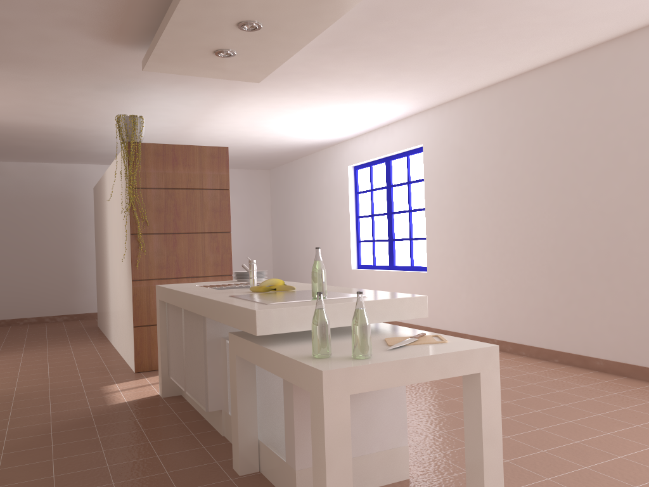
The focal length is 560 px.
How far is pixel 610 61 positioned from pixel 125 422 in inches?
166

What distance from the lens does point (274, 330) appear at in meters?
2.21

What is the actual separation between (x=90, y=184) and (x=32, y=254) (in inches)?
55.2

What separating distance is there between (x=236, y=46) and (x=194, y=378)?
2114mm

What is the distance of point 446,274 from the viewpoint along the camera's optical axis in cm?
597

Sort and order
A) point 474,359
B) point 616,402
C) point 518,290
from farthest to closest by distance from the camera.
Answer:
point 518,290 > point 616,402 > point 474,359

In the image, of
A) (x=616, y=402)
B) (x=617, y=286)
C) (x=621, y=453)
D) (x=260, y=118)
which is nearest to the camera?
(x=621, y=453)

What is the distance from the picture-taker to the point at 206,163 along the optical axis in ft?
17.0

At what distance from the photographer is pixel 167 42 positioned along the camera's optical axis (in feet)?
11.6

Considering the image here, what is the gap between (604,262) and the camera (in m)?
4.28

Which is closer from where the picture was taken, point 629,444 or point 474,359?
point 474,359

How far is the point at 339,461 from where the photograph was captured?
1.79m

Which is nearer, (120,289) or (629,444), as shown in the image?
(629,444)

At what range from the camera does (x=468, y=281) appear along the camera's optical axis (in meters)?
5.67

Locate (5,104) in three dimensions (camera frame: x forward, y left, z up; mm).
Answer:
(5384, 3057, 1327)

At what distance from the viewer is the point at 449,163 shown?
5.88 metres

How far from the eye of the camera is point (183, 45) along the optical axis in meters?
3.62

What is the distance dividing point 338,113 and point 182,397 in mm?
3547

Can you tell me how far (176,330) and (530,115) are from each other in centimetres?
345

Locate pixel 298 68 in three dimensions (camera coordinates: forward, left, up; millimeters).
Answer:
(4599, 210, 1429)

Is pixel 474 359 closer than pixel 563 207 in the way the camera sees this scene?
Yes

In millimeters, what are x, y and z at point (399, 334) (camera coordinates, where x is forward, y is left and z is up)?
(2431, -325, -393)

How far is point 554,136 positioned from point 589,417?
2.40 meters
